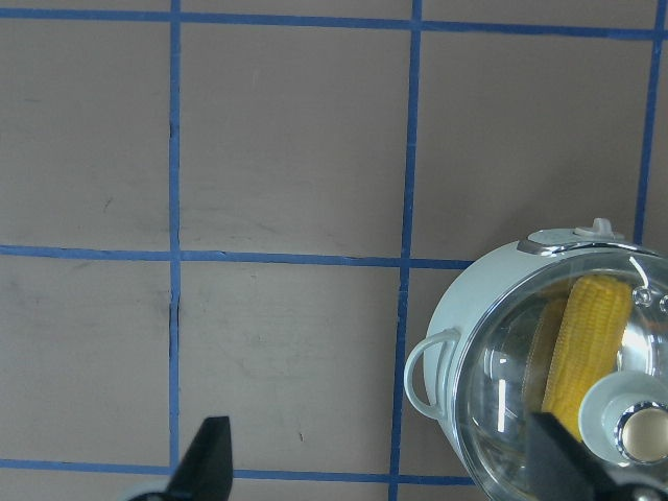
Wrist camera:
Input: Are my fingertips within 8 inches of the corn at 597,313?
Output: no
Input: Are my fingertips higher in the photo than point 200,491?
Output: yes
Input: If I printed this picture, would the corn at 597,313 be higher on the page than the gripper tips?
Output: yes
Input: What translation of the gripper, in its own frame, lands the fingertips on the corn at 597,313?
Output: 8.4 inches right, then 0.9 inches down, then 10.0 inches forward
